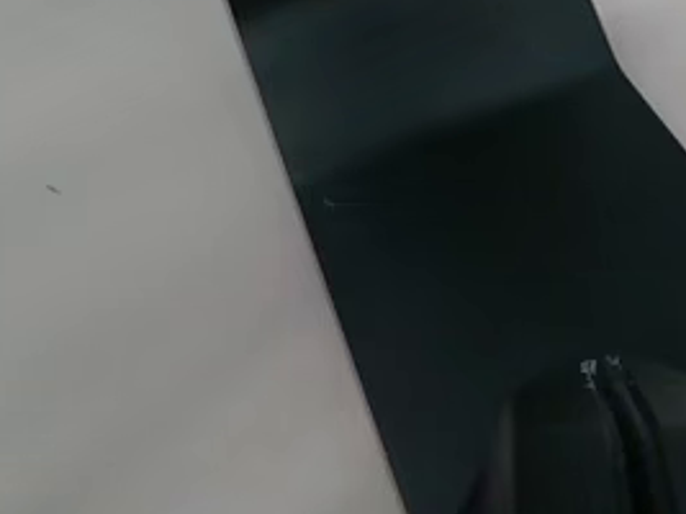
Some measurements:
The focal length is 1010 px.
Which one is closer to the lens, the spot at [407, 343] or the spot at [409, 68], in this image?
The spot at [407, 343].
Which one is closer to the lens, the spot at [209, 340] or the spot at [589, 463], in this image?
The spot at [589, 463].
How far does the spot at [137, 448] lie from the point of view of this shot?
13 cm.
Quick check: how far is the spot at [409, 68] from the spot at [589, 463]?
9 cm.
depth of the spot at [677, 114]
14 cm.
